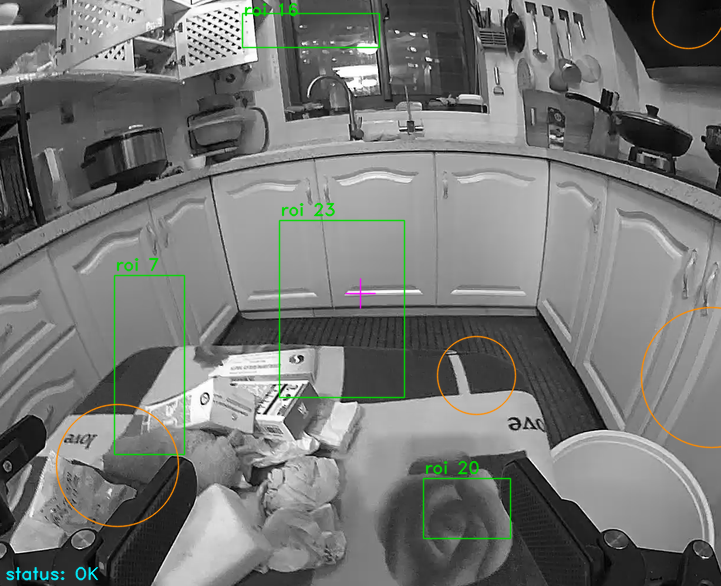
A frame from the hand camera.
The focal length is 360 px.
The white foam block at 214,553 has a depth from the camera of 165mm.
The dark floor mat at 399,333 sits 1491mm from the camera.
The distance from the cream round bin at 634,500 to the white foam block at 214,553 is 528mm.
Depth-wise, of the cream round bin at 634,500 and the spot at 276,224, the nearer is the cream round bin at 634,500.
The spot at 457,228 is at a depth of 1425mm.
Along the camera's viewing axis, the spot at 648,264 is 685mm out.
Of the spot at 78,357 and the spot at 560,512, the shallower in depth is the spot at 560,512.
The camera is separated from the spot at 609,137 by 1238mm.
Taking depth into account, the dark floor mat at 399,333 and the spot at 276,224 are 689mm apart.
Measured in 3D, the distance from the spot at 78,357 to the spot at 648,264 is 1415mm.
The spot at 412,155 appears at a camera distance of 1326mm.
